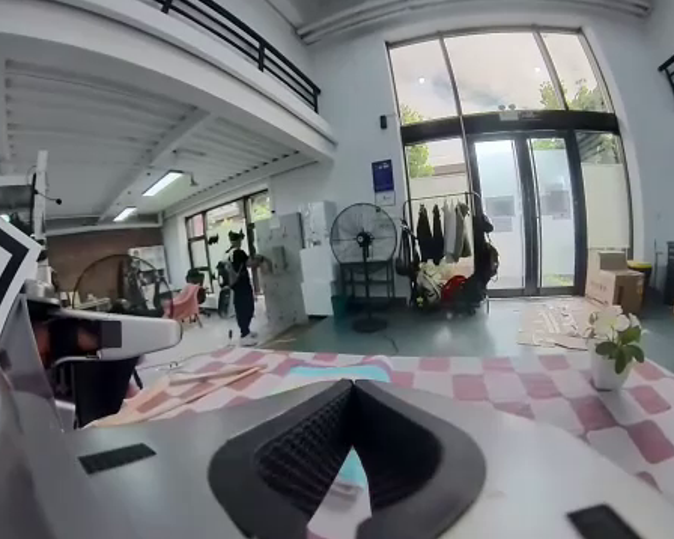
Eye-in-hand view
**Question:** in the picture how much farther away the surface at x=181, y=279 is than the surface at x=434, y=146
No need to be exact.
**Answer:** approx. 227 centimeters

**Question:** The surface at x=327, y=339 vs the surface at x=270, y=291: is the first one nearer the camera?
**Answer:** yes

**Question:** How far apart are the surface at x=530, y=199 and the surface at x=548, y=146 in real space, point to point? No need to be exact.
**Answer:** approx. 88 centimeters

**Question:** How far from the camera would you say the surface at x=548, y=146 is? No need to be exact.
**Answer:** approx. 226 centimeters

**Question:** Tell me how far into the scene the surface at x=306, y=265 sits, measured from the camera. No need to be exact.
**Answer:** approx. 328 centimeters

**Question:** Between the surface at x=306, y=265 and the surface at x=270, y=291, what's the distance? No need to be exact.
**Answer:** approx. 90 centimeters

